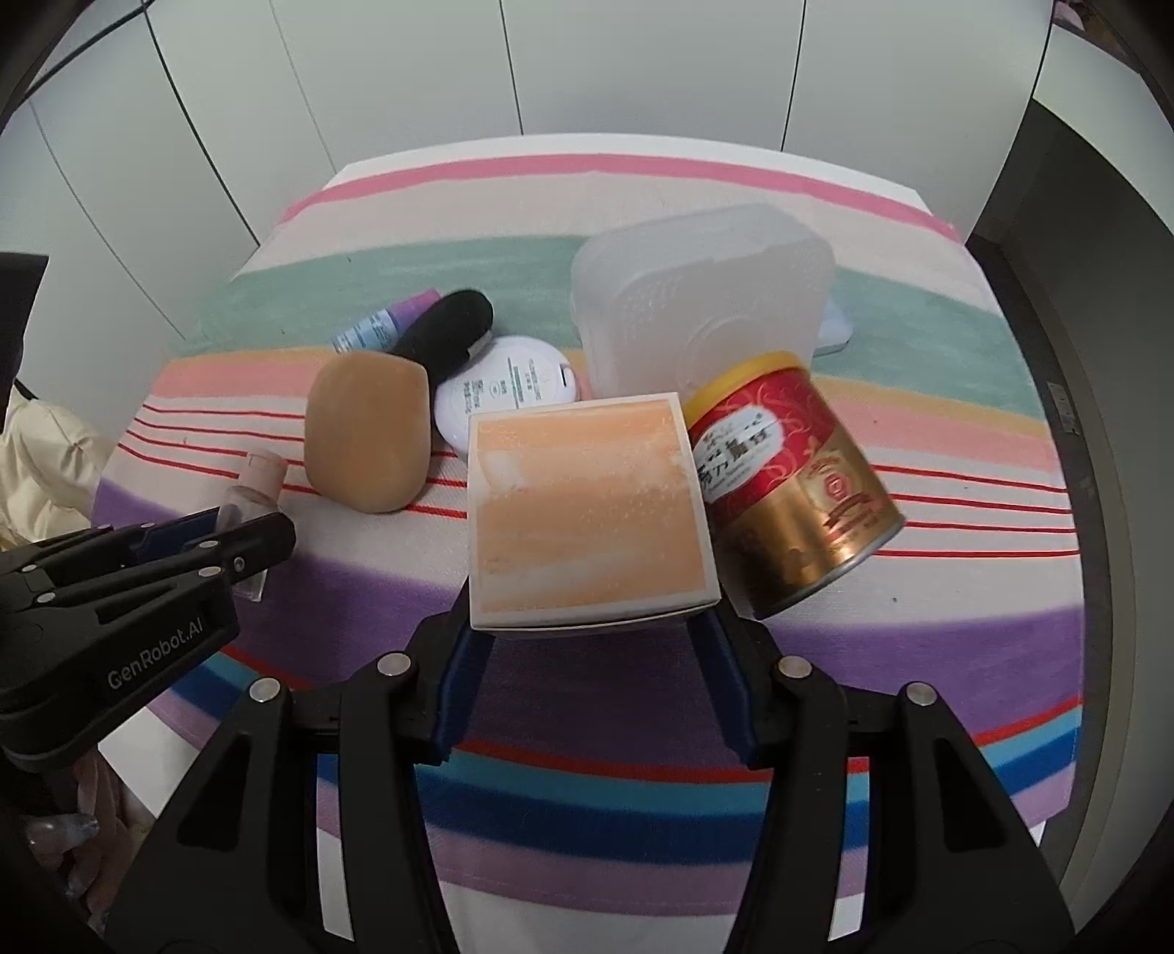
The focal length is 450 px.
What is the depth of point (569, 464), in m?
0.10
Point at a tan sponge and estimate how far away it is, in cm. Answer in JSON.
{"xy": [368, 422], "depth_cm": 15.3}
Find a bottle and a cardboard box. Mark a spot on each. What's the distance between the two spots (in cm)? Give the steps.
Bottle: pixel (250, 498), depth ≈ 14.6 cm
Cardboard box: pixel (588, 534), depth ≈ 9.1 cm
Offset in the image plane ≈ 13.7 cm
Depth offset = 14.6 − 9.1 = 5.5 cm
Distance = √(offset in the image plane² + depth offset²) = √(13.7² + 5.5²) = 14.8 cm
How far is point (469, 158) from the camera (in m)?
0.29
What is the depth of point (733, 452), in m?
0.11
